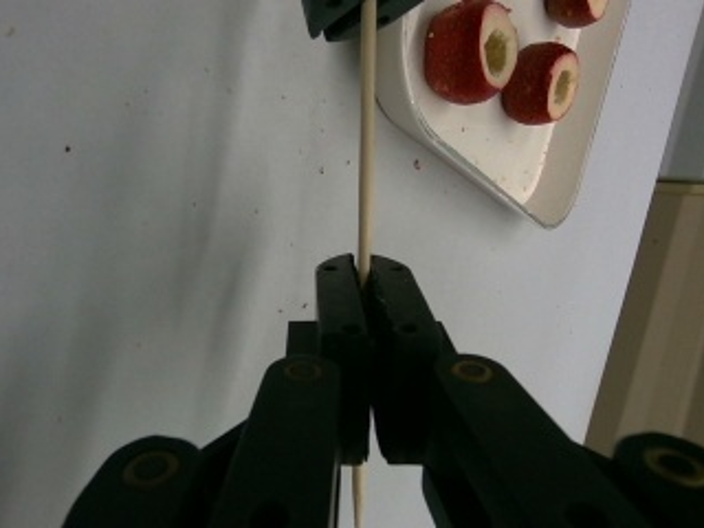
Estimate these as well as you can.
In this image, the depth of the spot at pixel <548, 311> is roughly 29.0 centimeters.
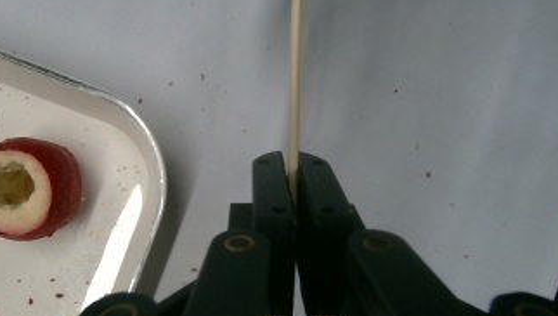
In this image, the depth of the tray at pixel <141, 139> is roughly 11.8 centimeters.
